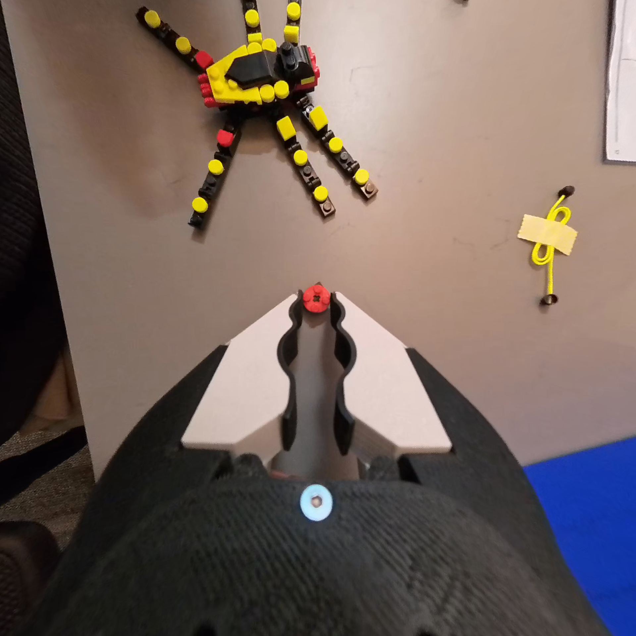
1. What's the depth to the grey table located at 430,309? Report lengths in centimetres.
16 cm.
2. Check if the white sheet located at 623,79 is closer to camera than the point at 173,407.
No.
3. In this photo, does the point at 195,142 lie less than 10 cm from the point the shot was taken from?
No.
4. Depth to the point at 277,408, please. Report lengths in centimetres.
7 cm.
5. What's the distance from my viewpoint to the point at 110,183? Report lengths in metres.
0.16 m.
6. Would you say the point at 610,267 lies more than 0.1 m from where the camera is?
Yes.
